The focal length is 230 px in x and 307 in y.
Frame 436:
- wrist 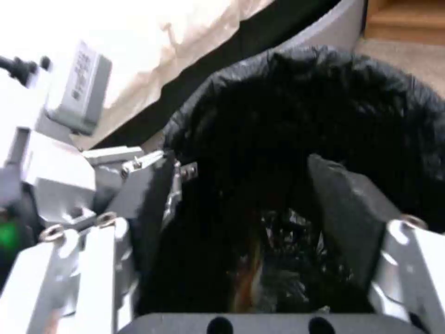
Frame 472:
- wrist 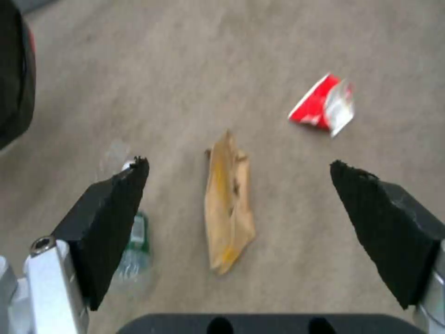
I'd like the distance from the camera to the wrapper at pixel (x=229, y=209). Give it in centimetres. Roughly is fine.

37 centimetres

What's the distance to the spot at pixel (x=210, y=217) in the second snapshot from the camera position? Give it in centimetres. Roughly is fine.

38 centimetres

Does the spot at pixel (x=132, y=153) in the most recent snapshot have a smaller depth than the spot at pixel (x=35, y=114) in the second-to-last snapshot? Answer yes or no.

no

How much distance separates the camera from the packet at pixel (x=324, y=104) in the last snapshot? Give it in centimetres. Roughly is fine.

50 centimetres

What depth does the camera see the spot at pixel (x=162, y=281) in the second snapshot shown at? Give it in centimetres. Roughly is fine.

37 centimetres

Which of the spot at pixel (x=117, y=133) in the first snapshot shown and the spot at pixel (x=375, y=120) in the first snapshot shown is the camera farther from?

the spot at pixel (x=117, y=133) in the first snapshot shown

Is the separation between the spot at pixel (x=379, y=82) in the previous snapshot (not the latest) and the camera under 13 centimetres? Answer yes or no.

no

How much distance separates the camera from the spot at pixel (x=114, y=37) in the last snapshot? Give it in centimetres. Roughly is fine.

63 centimetres

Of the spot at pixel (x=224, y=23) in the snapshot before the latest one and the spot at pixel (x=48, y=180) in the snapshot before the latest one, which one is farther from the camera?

the spot at pixel (x=224, y=23) in the snapshot before the latest one

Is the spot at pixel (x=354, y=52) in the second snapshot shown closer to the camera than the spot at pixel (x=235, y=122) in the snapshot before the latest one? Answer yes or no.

no

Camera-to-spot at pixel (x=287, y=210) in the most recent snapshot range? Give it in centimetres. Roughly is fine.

42 centimetres

